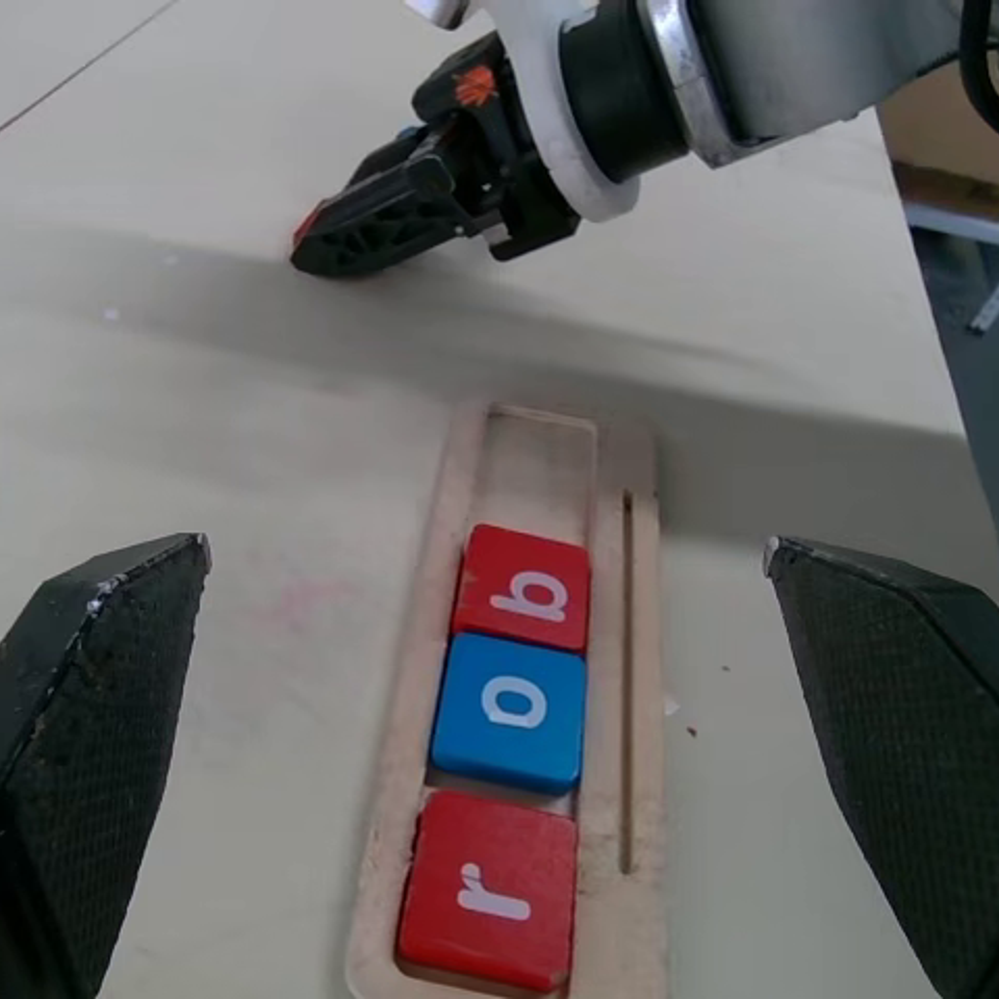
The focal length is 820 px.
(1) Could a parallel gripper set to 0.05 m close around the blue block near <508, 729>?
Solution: yes
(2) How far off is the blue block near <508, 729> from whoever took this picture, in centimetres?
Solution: ~16.3 cm
